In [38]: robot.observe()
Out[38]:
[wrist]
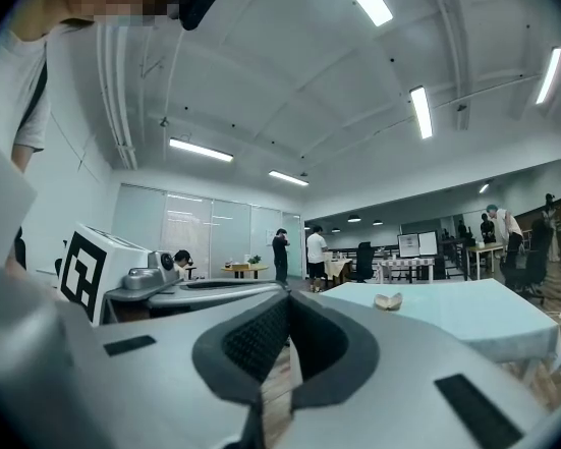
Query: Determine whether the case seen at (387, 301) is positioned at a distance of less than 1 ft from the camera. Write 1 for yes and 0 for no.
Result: 0
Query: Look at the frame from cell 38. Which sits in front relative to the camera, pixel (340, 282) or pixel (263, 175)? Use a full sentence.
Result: Of pixel (263, 175) and pixel (340, 282), the one nearer the lens is pixel (340, 282).
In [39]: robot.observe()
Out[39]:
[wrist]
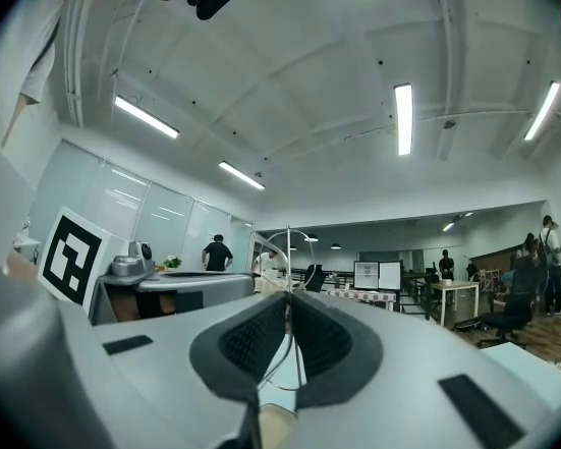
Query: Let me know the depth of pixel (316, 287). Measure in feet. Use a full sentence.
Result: From the viewpoint of this photo, pixel (316, 287) is 8.6 ft away.
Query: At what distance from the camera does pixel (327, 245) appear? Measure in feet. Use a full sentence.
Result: In this image, the depth of pixel (327, 245) is roughly 20.0 ft.
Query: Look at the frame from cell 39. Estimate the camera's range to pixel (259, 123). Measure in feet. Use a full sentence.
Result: Seen from the camera, pixel (259, 123) lies at a depth of 9.0 ft.
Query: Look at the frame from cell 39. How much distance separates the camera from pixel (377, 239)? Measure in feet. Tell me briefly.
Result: The camera sees pixel (377, 239) at a depth of 16.6 ft.
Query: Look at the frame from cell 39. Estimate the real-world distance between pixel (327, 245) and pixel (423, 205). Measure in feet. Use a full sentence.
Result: Pixel (423, 205) lies at a distance from pixel (327, 245) of about 13.3 ft.
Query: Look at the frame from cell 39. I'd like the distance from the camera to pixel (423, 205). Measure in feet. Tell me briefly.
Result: Along the camera's viewing axis, pixel (423, 205) is 7.7 ft out.
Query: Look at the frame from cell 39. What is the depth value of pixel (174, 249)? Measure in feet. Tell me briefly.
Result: The distance between the lens and pixel (174, 249) is 9.8 ft.
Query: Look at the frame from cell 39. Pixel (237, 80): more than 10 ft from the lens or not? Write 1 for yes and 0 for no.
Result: 0
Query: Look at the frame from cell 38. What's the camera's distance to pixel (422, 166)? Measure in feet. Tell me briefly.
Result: Looking through the camera, pixel (422, 166) is about 8.6 ft away.
